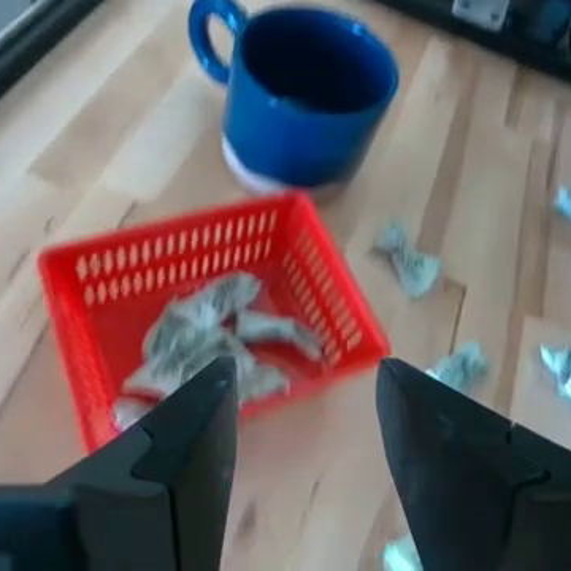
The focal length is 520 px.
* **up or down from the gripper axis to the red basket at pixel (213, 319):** down
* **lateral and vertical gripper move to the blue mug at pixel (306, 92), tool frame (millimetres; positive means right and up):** 21, 64
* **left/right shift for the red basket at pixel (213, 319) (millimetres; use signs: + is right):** -40
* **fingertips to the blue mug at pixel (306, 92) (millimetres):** 320
